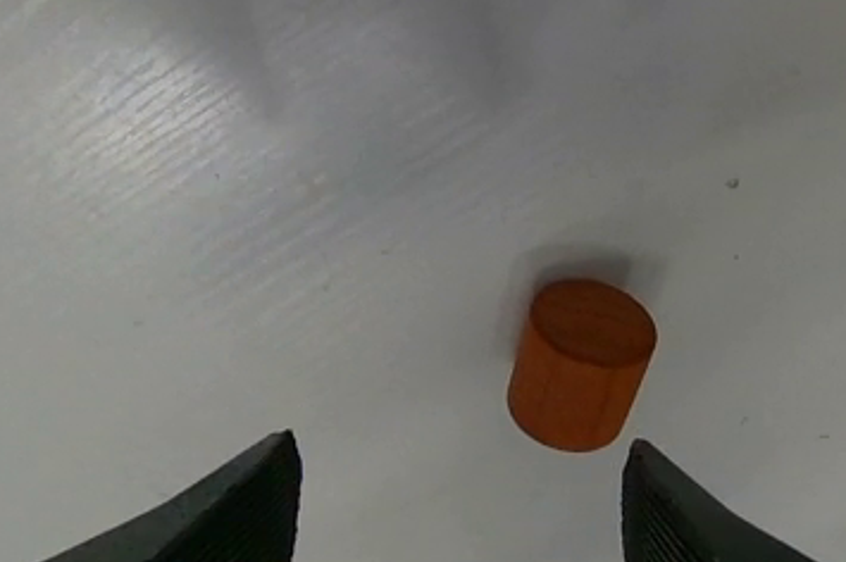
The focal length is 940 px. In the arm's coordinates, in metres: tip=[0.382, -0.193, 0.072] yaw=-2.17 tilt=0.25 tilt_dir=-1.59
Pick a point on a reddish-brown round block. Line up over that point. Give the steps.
Reddish-brown round block: at (587, 336)
Spot straight below the gripper: (402, 214)
Gap right in the image: about 0.037 m
Gap up in the image: about -0.026 m
Image right, in the arm's axes = (cos(yaw), sin(yaw)) = (cos(-2.17), sin(-2.17)) = (-0.564, -0.826)
Image up, in the arm's axes = (-sin(yaw), cos(yaw)) = (0.826, -0.564)
Move = gap right * image right + gap up * image up = 0.037 * (-0.564, -0.826) + (-0.026) * (0.826, -0.564) = (-0.042, -0.016) m
Goal = tip + move = (0.382, -0.193) + (-0.042, -0.016) = (0.340, -0.209) m
Distance to move = sqrt((-0.042)^2 + (-0.016)^2) = 0.045 m
Already lined up (within 0.02 m)? 0.045 >= 0.02, so no
